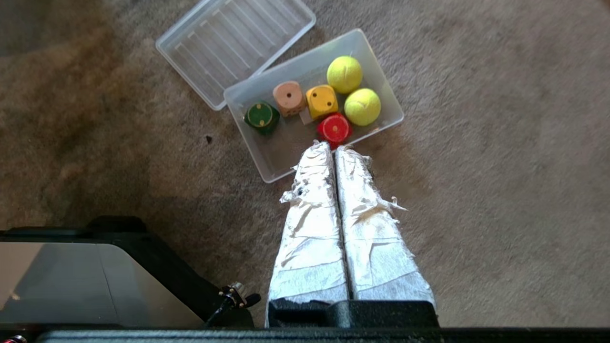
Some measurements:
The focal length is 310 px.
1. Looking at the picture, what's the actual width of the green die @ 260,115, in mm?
58 mm.
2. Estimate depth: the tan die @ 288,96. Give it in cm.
54.9 cm.
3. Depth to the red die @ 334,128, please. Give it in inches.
21.5 in.
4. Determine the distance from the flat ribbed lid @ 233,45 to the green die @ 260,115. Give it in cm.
17.3 cm.
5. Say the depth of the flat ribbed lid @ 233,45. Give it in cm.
60.5 cm.
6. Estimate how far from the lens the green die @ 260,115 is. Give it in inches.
21.5 in.
